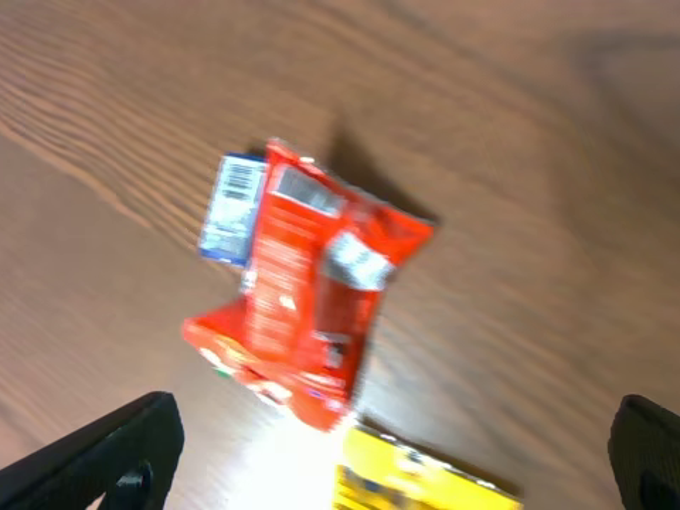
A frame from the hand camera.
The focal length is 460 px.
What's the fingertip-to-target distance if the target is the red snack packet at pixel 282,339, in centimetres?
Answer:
The distance separating the red snack packet at pixel 282,339 from the fingertips is 19.1 cm.
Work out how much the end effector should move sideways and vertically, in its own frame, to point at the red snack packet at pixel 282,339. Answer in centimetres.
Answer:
Aligning the claw with the red snack packet at pixel 282,339 in the gripper's own frame takes 6.5 cm left and 9.3 cm down.
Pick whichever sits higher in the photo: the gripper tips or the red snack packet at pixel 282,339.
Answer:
In the photo, the red snack packet at pixel 282,339 appears higher than the gripper tips.
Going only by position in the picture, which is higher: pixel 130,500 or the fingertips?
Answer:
In the picture, the fingertips appear higher than pixel 130,500.
